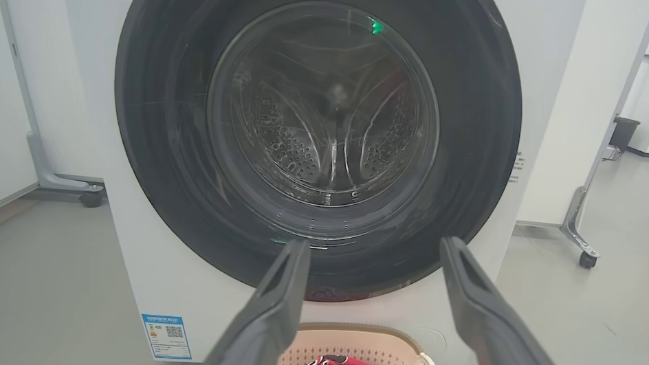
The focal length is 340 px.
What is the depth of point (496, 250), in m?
0.504
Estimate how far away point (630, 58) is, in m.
0.921
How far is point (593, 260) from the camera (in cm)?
104.2
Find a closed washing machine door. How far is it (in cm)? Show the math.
Pixel: (155, 119)
Edges: (119, 125), (520, 125)
Span in the image = 520 - 119 = 401 px
True span ≈ 45.5 cm
Depth = focal length * true span / span in the image = 340 * 45.5 / 401 = 38.6 cm
